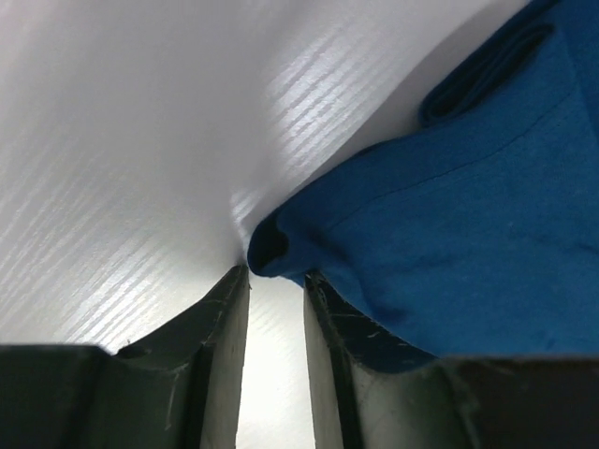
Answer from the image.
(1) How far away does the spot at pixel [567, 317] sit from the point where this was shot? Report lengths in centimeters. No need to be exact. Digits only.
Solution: 21
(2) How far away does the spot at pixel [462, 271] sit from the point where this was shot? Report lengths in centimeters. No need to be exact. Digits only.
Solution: 17
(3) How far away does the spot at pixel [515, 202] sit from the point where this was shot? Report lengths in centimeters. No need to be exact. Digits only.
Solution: 15
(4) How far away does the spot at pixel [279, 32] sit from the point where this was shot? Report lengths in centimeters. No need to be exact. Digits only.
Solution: 10
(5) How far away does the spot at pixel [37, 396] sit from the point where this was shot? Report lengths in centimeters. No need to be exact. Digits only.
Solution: 3
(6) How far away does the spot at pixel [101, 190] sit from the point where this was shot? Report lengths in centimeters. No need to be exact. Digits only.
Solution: 11
